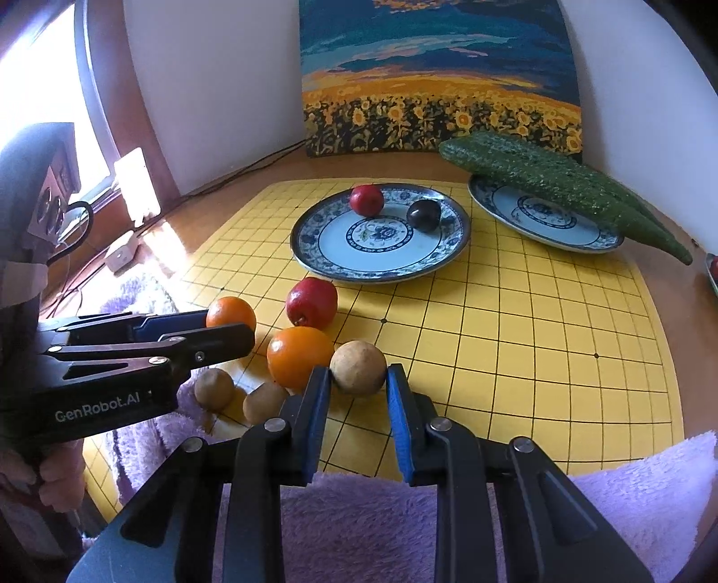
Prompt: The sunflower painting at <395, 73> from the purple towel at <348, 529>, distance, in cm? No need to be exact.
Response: 53

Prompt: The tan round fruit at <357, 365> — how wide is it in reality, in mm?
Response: 24

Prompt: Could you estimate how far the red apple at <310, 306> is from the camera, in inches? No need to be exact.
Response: 6

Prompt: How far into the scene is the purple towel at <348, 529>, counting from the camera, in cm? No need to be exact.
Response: 8

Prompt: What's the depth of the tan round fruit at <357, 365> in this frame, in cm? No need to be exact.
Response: 11

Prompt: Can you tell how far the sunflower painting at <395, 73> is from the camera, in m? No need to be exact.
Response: 0.33

